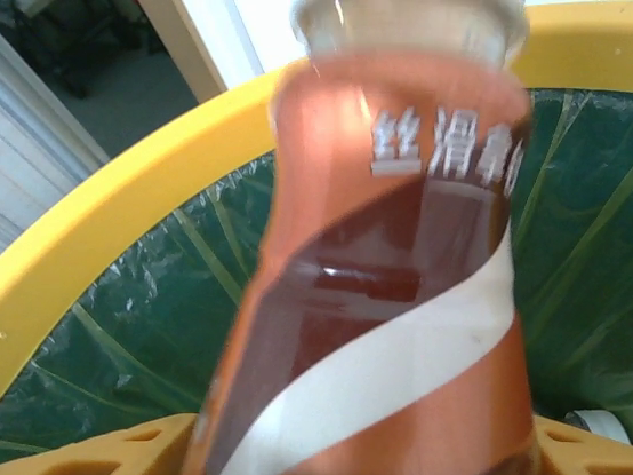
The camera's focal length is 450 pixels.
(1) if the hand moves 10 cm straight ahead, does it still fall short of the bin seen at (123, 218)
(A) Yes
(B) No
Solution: B
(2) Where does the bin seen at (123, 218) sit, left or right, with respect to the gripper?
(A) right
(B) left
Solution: B
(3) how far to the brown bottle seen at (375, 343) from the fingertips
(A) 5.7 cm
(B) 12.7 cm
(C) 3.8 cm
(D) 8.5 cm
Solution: C
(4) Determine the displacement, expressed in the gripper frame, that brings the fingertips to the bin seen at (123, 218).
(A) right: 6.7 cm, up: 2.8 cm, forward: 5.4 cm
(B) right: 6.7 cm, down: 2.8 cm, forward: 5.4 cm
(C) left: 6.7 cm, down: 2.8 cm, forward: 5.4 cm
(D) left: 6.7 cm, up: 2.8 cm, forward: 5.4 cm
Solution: D
